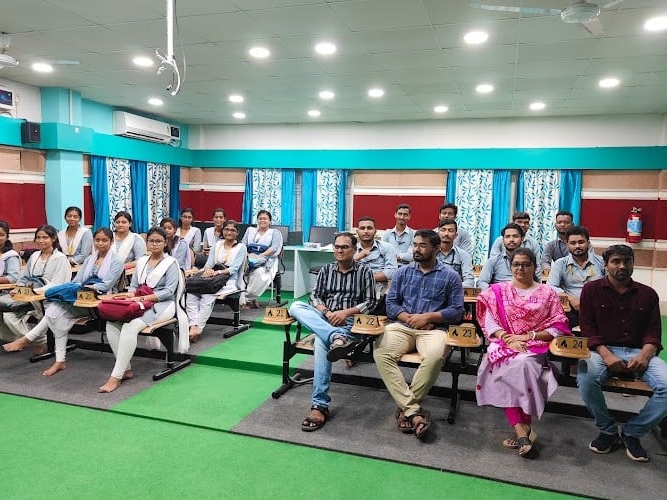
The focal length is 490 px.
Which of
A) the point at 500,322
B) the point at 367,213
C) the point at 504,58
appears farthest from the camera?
the point at 367,213

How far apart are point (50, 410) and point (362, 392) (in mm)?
2295

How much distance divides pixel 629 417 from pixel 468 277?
1810 millimetres

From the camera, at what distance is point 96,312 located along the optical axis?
4437 mm

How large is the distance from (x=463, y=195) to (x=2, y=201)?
6571 millimetres

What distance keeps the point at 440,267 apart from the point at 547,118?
522 cm

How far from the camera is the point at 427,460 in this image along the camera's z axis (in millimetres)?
2842

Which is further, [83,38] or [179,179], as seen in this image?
[179,179]

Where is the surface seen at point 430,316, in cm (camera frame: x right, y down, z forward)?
(68, 47, 342)

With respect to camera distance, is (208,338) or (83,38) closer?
(83,38)

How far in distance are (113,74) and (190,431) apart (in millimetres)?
4332

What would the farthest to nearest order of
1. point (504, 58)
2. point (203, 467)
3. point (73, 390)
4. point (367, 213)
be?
point (367, 213), point (504, 58), point (73, 390), point (203, 467)

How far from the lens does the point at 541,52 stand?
440cm

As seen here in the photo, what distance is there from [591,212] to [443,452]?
5988 mm

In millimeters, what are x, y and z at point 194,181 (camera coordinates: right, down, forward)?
(-2717, -1338, 9488)

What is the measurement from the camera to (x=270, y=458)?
2.85 meters

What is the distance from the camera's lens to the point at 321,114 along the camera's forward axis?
783 centimetres

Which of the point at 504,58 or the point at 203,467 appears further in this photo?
the point at 504,58

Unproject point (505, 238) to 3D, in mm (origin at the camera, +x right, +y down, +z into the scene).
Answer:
(1548, -103, 4394)

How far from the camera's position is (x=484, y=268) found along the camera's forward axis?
461 centimetres

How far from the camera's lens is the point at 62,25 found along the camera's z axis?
4.09 metres

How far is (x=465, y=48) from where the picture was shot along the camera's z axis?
435 centimetres

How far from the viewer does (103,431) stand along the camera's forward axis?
10.3 ft
